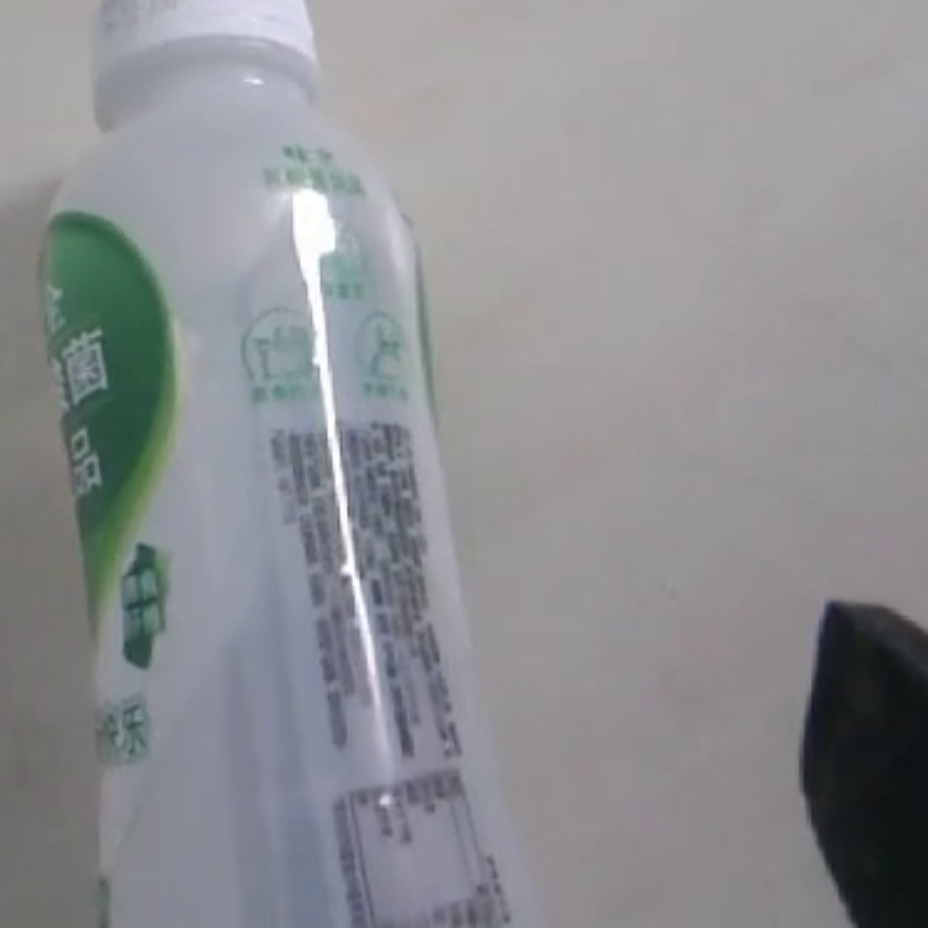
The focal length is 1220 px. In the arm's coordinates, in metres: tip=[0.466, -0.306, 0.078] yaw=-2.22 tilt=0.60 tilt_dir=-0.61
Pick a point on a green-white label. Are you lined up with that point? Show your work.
Green-white label: pixel (281, 519)
Where the gripper would land if it went straight down: (418, 681)
Offset right in the image: about -0.019 m
Offset up in the image: about 0.022 m
Image right, in the arm's axes = (cos(yaw), sin(yaw)) = (cos(-2.22), sin(-2.22)) = (-0.605, -0.797)
Image up, in the arm's axes = (-sin(yaw), cos(yaw)) = (0.797, -0.605)
Move = offset right * image right + offset up * image up = -0.019 * (-0.605, -0.797) + 0.022 * (0.797, -0.605) = (0.029, 0.002) m
Target = tip + move = (0.466, -0.306) + (0.029, 0.002) = (0.495, -0.304) m
Distance to move = sqrt(0.029^2 + 0.002^2) = 0.029 m
Lined up (within 0.02 m)? 0.029 >= 0.02, so no
